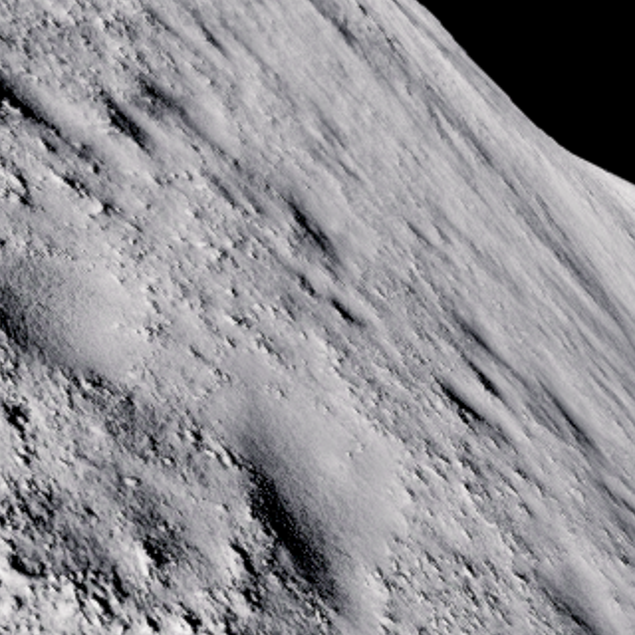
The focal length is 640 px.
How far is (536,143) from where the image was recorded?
1450 inches

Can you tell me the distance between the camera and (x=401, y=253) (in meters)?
8.23

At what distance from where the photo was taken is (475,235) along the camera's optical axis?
12108 mm

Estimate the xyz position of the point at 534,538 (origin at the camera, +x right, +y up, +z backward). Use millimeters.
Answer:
(1695, -1716, -4595)

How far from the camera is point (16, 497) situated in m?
2.34

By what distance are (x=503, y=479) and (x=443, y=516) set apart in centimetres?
126

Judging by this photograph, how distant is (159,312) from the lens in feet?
12.6

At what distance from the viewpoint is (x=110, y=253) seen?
13.2ft

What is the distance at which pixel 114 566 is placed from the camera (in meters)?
2.33

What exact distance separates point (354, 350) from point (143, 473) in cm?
264

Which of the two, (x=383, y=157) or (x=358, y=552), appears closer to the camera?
(x=358, y=552)

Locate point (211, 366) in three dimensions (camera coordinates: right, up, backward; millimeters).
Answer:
(-599, -303, -3737)

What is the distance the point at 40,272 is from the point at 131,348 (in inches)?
22.9

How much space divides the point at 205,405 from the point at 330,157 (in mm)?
6323

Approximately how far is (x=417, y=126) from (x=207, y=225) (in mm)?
11332

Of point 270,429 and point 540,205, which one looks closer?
point 270,429

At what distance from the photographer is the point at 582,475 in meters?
6.43

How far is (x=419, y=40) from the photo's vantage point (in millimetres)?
30063

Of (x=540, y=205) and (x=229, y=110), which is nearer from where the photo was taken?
(x=229, y=110)

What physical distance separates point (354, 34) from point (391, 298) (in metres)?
13.0

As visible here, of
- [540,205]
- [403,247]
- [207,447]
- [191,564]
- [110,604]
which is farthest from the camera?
[540,205]

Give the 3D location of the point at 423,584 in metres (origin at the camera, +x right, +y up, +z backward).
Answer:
(0.60, -1.50, -3.34)

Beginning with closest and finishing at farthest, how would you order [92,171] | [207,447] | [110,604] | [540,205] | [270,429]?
1. [110,604]
2. [207,447]
3. [270,429]
4. [92,171]
5. [540,205]
